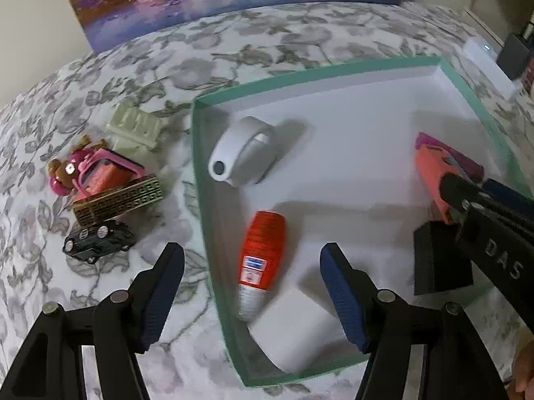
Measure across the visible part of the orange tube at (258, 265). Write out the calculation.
Real span ≈ 2.7 cm
Edge pixels: (239, 262), (279, 270)
Span in pixels = sqrt((279 - 239)^2 + (270 - 262)^2) = 41 px
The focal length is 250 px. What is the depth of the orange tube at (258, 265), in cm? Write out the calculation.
Depth = focal length * real span / span in pixels = 250 * 2.7 / 41 = 16.5 cm
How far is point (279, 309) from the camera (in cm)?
13.5
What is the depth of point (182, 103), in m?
0.258
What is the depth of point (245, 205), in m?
0.193
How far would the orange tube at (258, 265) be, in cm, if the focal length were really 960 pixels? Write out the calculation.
Depth = focal length * real span / span in pixels = 960 * 2.7 / 41 = 63.2 cm
